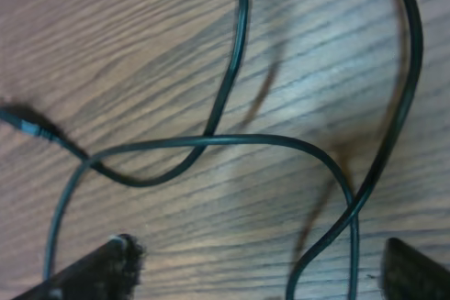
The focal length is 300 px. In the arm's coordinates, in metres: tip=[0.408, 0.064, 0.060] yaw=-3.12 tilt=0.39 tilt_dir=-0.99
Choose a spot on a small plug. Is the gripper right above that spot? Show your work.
Small plug: at (16, 113)
Going straight down, the gripper lands at: (293, 194)
Offset right in the picture ≈ -0.192 m
Offset up in the picture ≈ 0.044 m
Picture right, in the arm's axes = (cos(yaw), sin(yaw)) = (cos(-3.12), sin(-3.12)) = (-1.000, -0.022)
Picture up, in the arm's axes = (-sin(yaw), cos(yaw)) = (0.022, -1.000)
Move = offset right × picture right + offset up × picture up = -0.192 × (-1.000, -0.022) + 0.044 × (0.022, -1.000) = (0.193, -0.040) m
Target = tip + move = (0.408, 0.064) + (0.193, -0.040) = (0.601, 0.024) m
Length of the move = √(0.193² + (-0.040)²) = 0.197 m
Lined up (within 0.02 m)? 0.197 ≥ 0.02, so no
